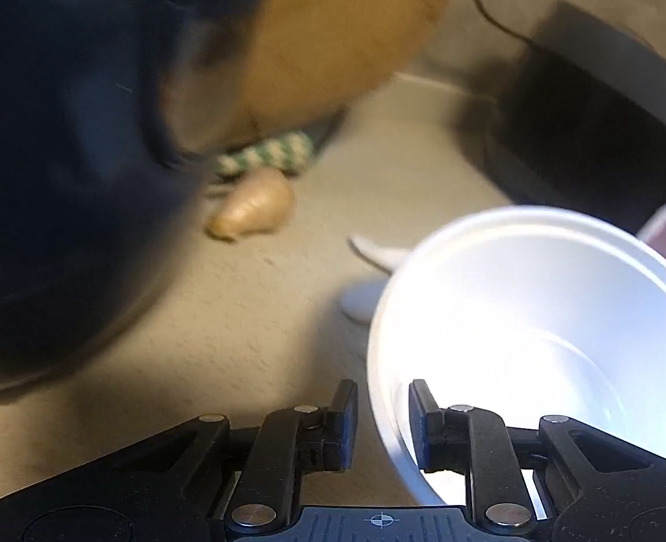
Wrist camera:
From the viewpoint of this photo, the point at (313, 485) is 0.147 m away.
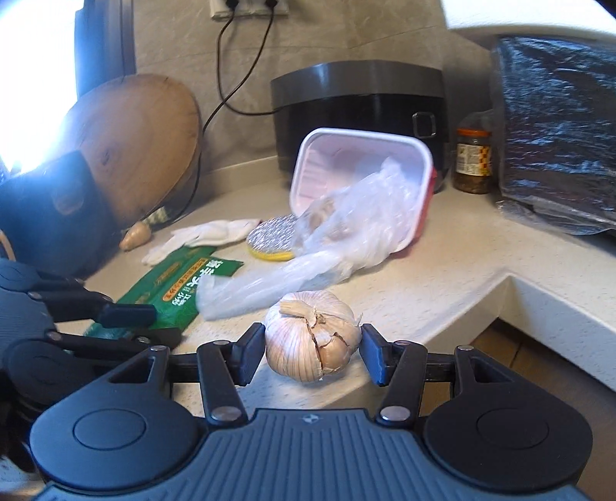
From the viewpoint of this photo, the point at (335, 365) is 0.119 m away.
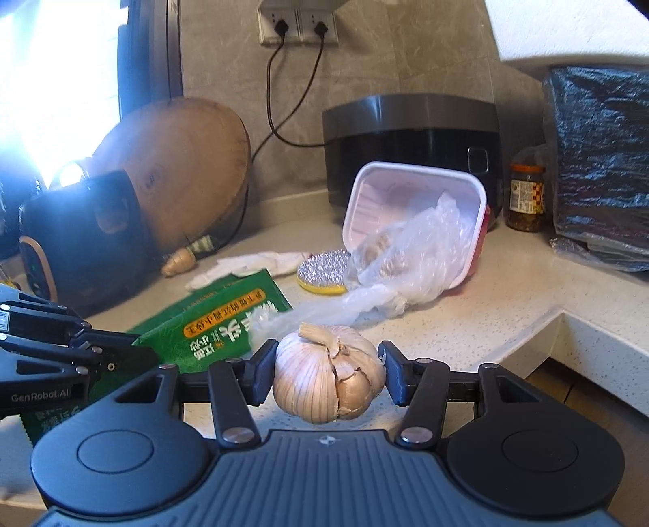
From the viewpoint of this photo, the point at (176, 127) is 0.476 m away.
